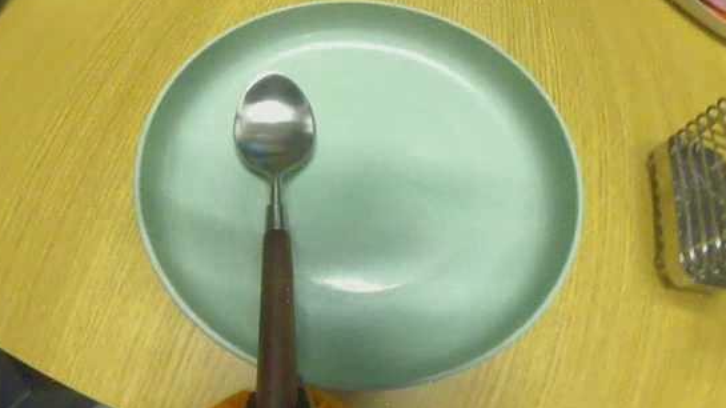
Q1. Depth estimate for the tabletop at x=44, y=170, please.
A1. roughly 20 centimetres

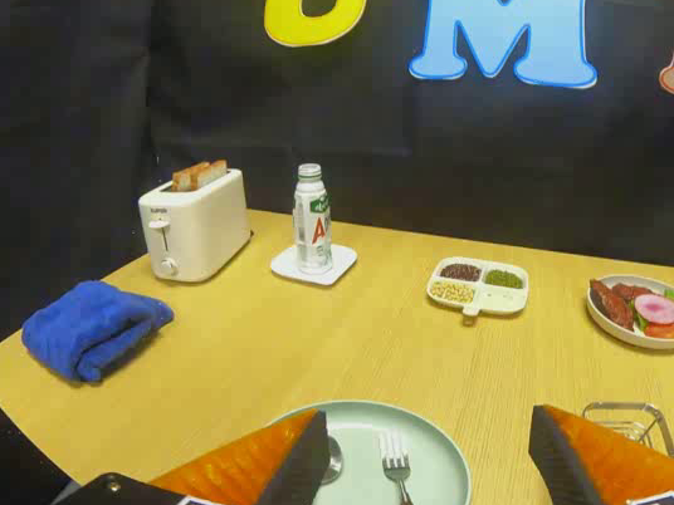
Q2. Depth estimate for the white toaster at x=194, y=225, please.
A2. roughly 65 centimetres

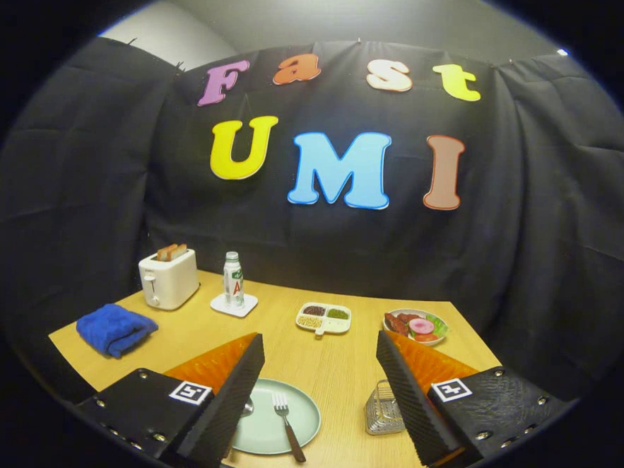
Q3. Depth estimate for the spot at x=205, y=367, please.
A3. roughly 9 centimetres

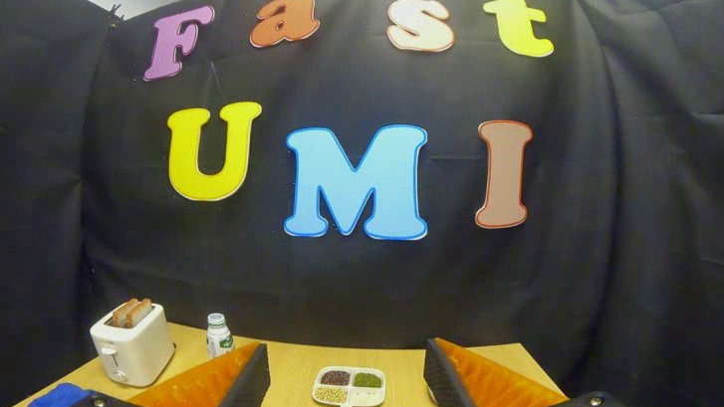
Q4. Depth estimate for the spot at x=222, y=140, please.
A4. roughly 83 centimetres

